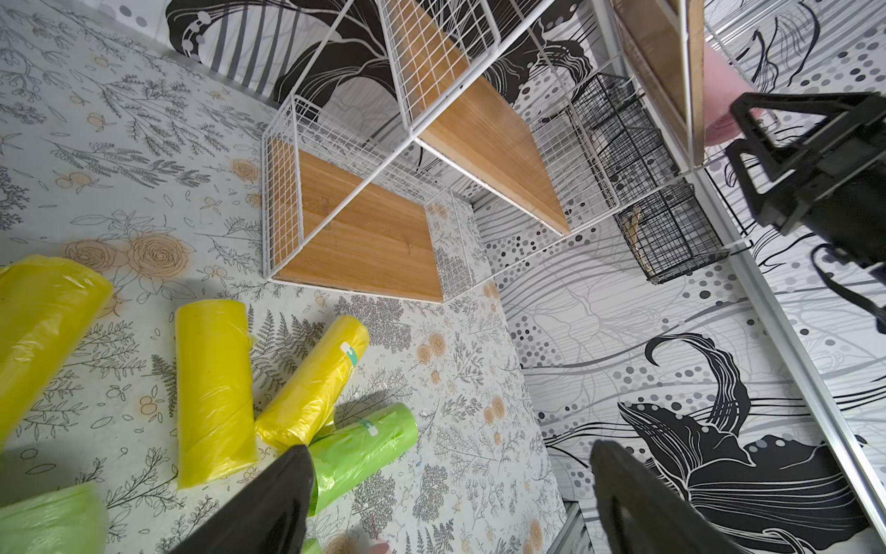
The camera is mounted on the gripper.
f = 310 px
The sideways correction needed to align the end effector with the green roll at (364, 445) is 8.5 cm to the left.
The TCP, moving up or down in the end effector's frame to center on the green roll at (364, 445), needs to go 19.7 cm down.
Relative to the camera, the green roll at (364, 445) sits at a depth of 31.7 cm.
